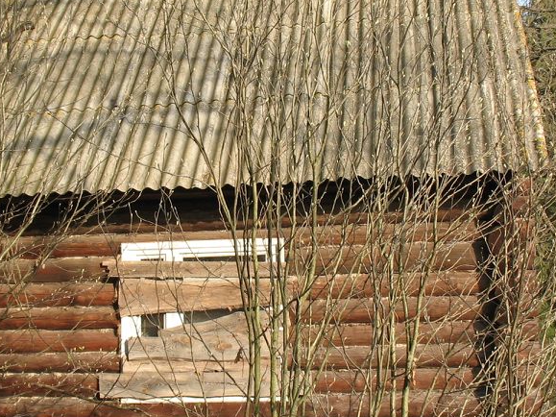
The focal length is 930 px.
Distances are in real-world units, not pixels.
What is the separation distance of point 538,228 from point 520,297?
128 centimetres

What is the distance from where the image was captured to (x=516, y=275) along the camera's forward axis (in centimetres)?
508

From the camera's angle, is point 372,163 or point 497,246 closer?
point 372,163

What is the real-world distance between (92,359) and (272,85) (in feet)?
14.1

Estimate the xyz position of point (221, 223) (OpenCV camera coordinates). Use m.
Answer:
(-0.48, 0.13, 7.75)

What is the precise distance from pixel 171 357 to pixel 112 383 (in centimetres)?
59

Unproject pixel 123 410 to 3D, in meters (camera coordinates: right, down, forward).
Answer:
(-1.29, 1.69, 7.66)

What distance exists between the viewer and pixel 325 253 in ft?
23.8

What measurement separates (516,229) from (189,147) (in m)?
3.61

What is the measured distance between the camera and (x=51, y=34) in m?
9.63

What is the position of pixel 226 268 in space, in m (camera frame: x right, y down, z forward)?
(-0.43, 0.49, 7.57)

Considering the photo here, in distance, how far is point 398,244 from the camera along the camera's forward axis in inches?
179

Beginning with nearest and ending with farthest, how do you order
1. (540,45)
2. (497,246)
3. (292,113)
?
(292,113)
(497,246)
(540,45)

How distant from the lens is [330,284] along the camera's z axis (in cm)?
429

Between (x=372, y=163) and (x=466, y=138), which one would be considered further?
(x=466, y=138)

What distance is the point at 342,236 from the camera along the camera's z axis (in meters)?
3.94

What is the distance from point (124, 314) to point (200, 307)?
0.76m

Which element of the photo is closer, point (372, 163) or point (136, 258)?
point (372, 163)

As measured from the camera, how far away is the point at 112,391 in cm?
764

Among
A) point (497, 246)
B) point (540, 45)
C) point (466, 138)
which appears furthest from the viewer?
point (540, 45)

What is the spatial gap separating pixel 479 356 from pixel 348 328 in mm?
1191

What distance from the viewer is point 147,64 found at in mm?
9027

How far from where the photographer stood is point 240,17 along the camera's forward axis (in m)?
4.44
